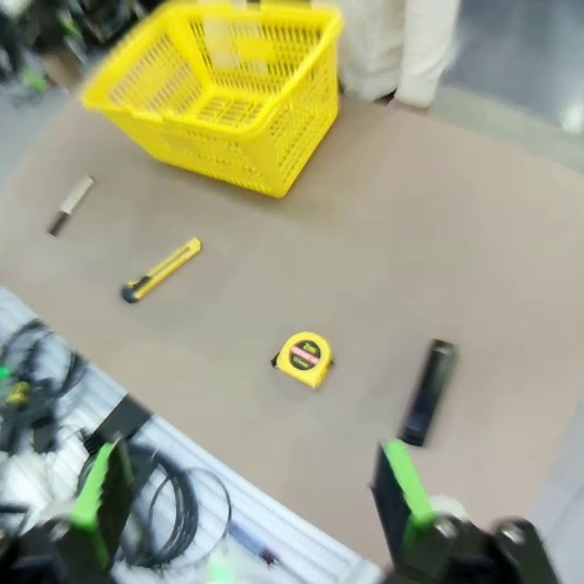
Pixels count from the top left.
<question>Does the tape measure near column 305, row 355 have a width larger than 1 in?
a) No
b) Yes</question>
<answer>b</answer>
